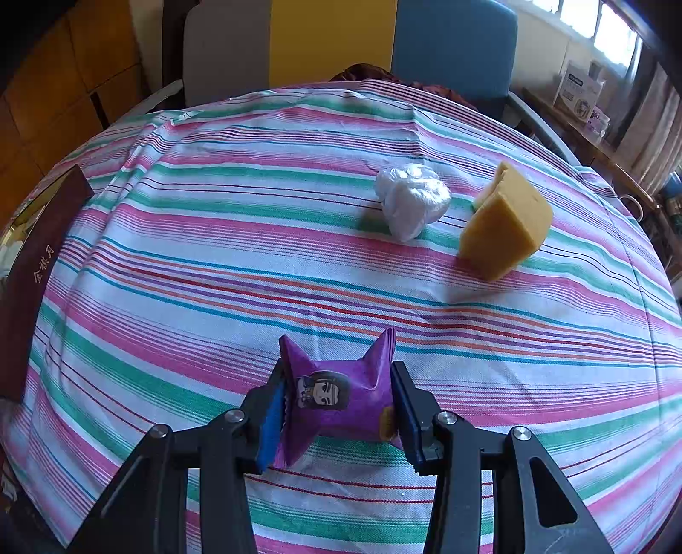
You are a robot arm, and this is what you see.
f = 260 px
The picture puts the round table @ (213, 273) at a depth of fifteen centimetres.
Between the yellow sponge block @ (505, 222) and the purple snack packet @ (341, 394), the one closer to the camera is the purple snack packet.
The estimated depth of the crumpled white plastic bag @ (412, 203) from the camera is fourteen centimetres.
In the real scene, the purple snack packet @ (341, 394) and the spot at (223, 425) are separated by four centimetres, point to point.
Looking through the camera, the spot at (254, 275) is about fifteen centimetres away.
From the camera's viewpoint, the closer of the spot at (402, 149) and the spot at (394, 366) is the spot at (394, 366).
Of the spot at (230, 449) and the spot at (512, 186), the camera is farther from the spot at (512, 186).
